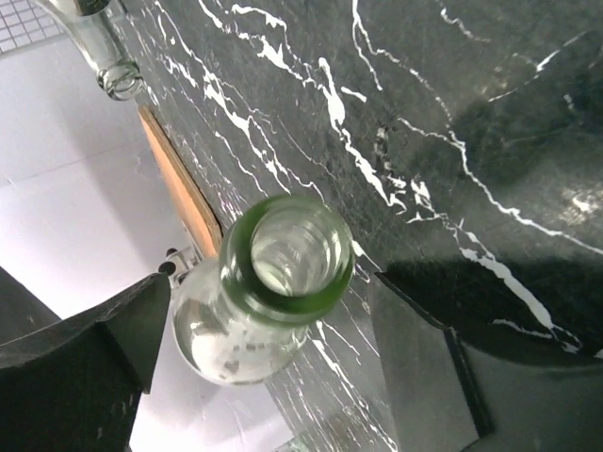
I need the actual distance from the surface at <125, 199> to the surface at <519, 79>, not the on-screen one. 804mm
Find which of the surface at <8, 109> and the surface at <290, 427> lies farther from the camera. The surface at <290, 427>
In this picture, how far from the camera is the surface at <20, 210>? 672mm
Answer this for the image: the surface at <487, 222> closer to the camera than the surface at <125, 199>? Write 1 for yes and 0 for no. 1
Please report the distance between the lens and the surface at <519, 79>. 73mm
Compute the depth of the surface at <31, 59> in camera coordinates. 519mm
